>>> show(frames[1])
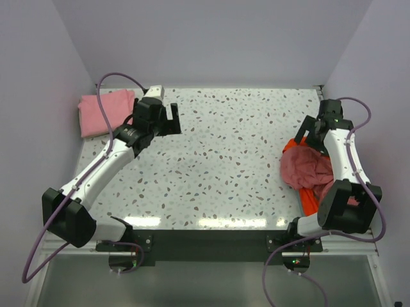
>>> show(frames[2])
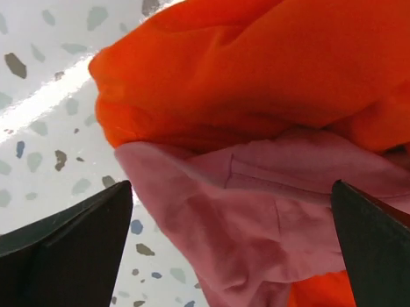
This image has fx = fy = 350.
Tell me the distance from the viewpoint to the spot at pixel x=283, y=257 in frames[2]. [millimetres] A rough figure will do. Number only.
240

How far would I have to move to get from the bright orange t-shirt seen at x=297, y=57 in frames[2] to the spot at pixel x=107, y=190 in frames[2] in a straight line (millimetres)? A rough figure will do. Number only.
90

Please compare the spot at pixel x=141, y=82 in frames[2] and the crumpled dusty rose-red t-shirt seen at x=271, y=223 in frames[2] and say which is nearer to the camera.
spot at pixel x=141, y=82 in frames[2]

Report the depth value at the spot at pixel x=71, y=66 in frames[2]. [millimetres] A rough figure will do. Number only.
272

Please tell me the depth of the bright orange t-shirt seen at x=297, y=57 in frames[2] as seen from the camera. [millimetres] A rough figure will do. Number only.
134

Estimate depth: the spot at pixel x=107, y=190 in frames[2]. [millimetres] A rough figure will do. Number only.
133

